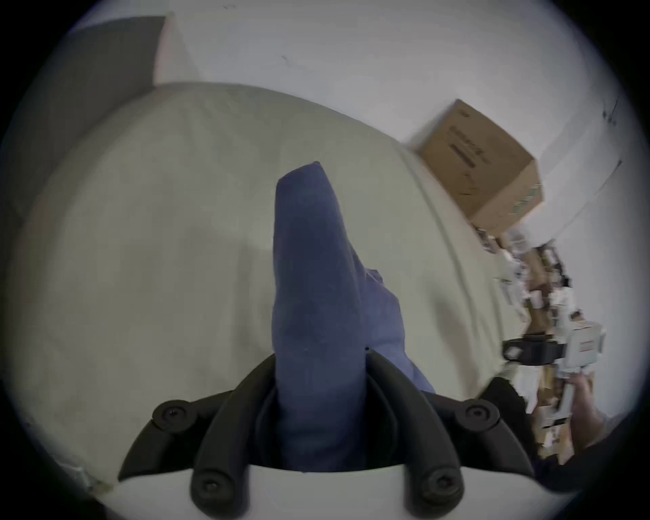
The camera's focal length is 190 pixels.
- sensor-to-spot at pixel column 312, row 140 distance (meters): 0.473
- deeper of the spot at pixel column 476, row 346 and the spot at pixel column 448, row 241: spot at pixel column 448, row 241
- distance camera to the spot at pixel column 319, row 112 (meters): 0.685
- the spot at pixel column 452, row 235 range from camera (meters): 0.522
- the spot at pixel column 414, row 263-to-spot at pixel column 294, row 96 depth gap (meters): 0.335
